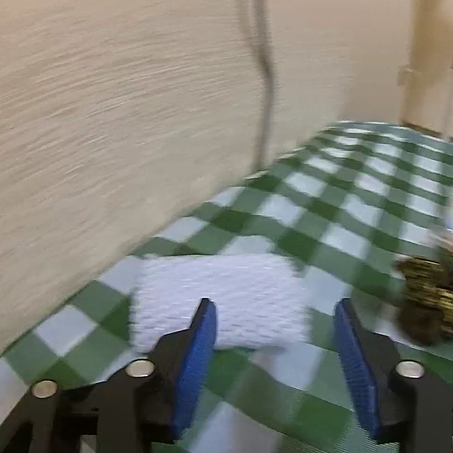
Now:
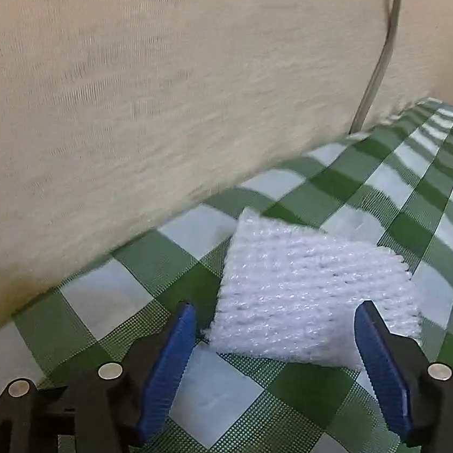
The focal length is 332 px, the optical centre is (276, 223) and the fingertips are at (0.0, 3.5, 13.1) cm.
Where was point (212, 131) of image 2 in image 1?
[125, 198]
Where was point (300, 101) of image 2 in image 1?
[197, 158]
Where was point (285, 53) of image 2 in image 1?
[170, 125]
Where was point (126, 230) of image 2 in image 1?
[76, 282]
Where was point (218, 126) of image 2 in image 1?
[130, 193]
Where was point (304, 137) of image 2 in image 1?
[210, 186]
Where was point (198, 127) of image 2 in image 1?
[112, 197]
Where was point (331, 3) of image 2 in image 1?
[199, 74]
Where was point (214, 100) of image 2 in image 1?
[121, 174]
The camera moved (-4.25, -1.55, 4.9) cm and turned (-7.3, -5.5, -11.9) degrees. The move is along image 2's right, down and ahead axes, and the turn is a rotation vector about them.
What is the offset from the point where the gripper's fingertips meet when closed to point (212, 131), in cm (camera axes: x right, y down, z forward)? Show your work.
Match in image 1: (125, 198)
Lens distortion: too large to triangulate
Estimated depth ≈ 16.1 cm
Right of the camera ≈ -3.2 cm
Down from the camera ≈ -4.7 cm
From the fingertips = (right, down, depth) − fingertips = (-3.2, -4.7, 16.1) − (0.0, 3.5, 13.1) = (-3.2, -8.2, 3.0) cm
Would closing now pinch that exact spot? no
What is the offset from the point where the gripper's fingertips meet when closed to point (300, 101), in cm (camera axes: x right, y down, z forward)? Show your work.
Match in image 1: (197, 158)
Lens distortion: too large to triangulate
Estimated depth ≈ 20.6 cm
Right of the camera ≈ 1.6 cm
Down from the camera ≈ -8.0 cm
From the fingertips = (right, down, depth) − fingertips = (1.6, -8.0, 20.6) − (0.0, 3.5, 13.1) = (1.6, -11.5, 7.5) cm
Would closing now pinch that exact spot? no
